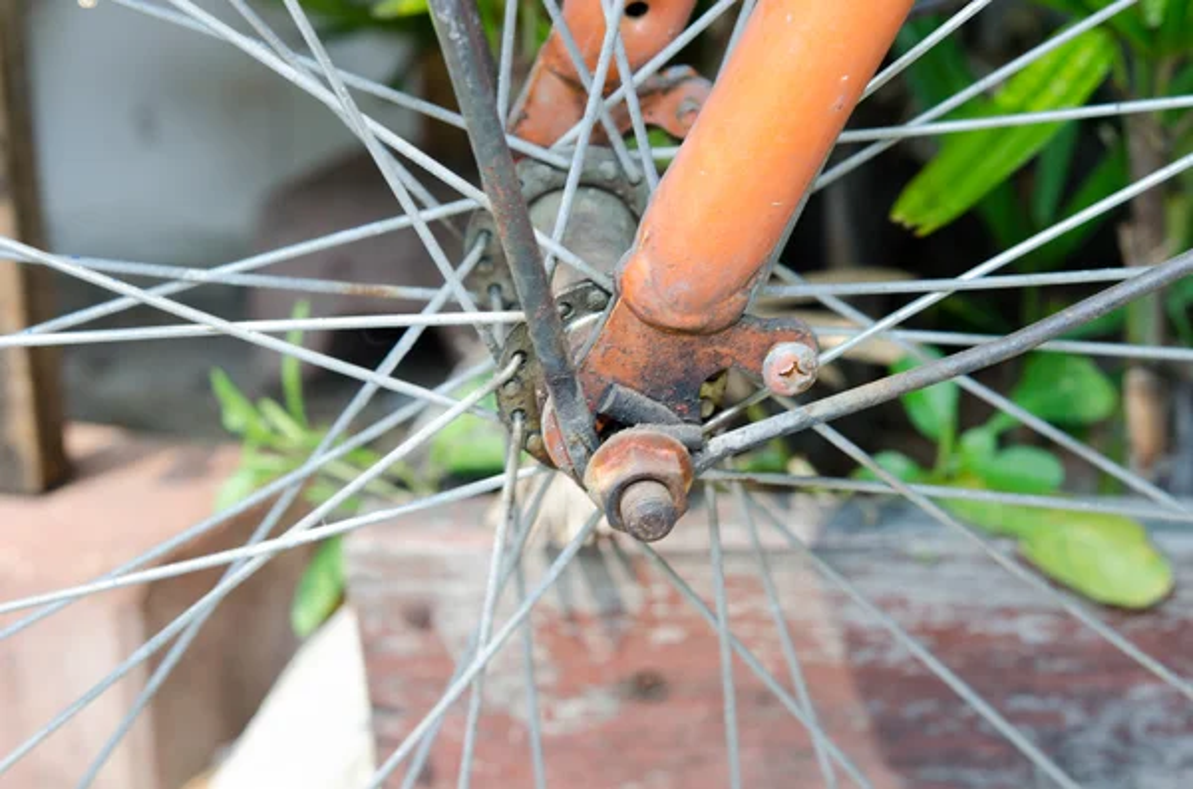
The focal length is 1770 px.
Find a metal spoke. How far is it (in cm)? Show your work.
Location: (249, 265)
Edges: (26, 328), (472, 201)
Size in pixels = sqrt((472 - 26)**2 + (328 - 201)**2) = 464 px
Real size ~ 10.0 cm
Distance from the camera = focal length * real size / size in pixels = 1770 * 10.0 / 464 = 38.1 cm
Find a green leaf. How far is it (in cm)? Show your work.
Location: (1005, 144)
Edges: (907, 225), (1110, 36)
Size in pixels = sqrt((1110 - 907)**2 + (225 - 36)**2) = 277 px
Real size ~ 7.5 cm
Distance from the camera = focal length * real size / size in pixels = 1770 * 7.5 / 277 = 47.9 cm
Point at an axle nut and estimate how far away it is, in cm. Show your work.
Location: (641, 481)
Edges: (625, 430), (657, 539)
Size in pixels = sqrt((657 - 625)**2 + (539 - 430)**2) = 114 px
Real size ~ 2.1 cm
Distance from the camera = focal length * real size / size in pixels = 1770 * 2.1 / 114 = 32.6 cm
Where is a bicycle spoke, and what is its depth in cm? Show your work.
Location: (275, 519)
Edges: (80, 786), (482, 245)
Size in pixels = sqrt((482 - 80)**2 + (786 - 245)**2) = 674 px
Real size ~ 15.9 cm
Distance from the camera = focal length * real size / size in pixels = 1770 * 15.9 / 674 = 41.8 cm
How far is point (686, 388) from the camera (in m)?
0.35
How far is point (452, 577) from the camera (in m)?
0.48
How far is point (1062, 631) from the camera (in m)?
0.47
